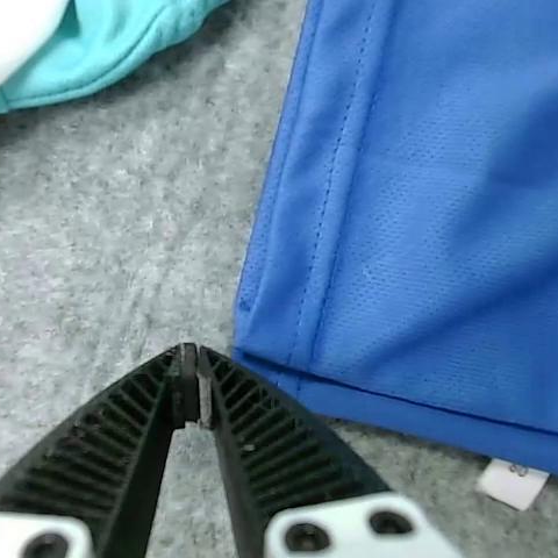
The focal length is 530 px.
Question: Where would you grab the blue shirt located at column 441, row 209, its right or left side, to pull it out toward the nearest side edge of the image?
Answer: Right.

Question: For the tag located at column 513, row 479 to come late in a sideways sweep across the picture, which side should the sweep start on, right or left?
Answer: Left.

